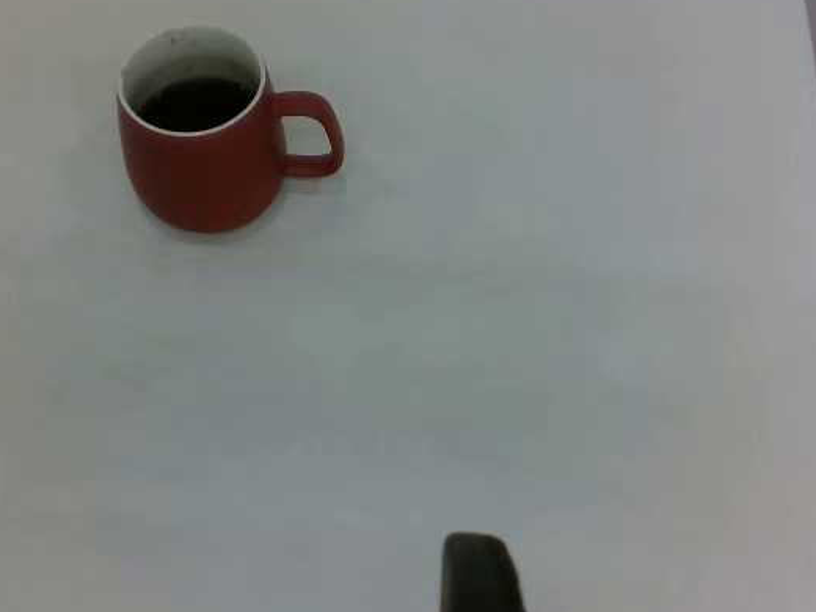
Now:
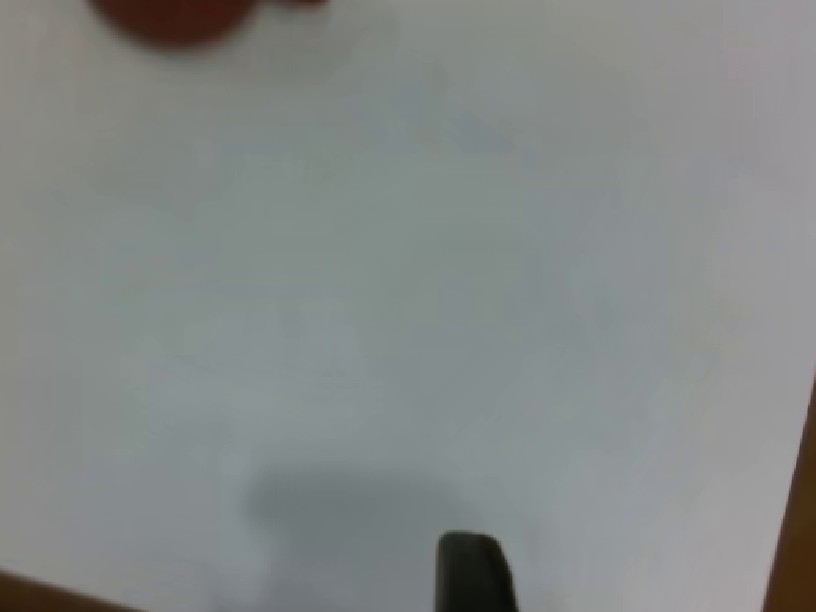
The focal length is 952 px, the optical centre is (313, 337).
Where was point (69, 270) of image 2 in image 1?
[156, 428]
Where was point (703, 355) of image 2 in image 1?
[758, 395]
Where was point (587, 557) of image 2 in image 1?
[711, 605]
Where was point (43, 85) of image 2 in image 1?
[113, 287]
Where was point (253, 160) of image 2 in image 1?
[301, 310]
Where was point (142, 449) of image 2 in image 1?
[246, 575]
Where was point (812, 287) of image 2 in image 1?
out of view
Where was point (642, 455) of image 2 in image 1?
[732, 496]
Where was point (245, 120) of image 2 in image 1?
[288, 280]
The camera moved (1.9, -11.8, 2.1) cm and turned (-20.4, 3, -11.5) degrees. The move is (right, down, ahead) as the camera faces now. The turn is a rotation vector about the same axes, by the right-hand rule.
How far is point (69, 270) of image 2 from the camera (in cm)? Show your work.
In image 1: (156, 428)
Lens distortion: small
Corrected for the turn = (156, 428) rotated by (20.4, -3, 11.5) degrees = (117, 44)
Disparity in y = 44 - 270 = -226 px
Pixels from centre = 44 - 337 = -293 px
Depth = (focal length · move down - pixels from centre · move ahead) / disparity = (952 · (-11.8) - (-293) · 2.1) / (-226) = (-11233.6 - (-615.3)) / (-226) = -10618.3 / (-226) = 47.0 cm
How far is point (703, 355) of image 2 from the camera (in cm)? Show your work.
In image 1: (758, 395)
Lens distortion: small
Corrected for the turn = (758, 395) rotated by (20.4, -3, 11.5) degrees = (723, 138)
Disparity in y = 138 - 355 = -217 px
Pixels from centre = 138 - 337 = -199 px
Depth = (focal length · move down - pixels from centre · move ahead) / disparity = (952 · (-11.8) - (-199) · 2.1) / (-217) = (-11233.6 - (-417.9)) / (-217) = -10815.7 / (-217) = 49.8 cm
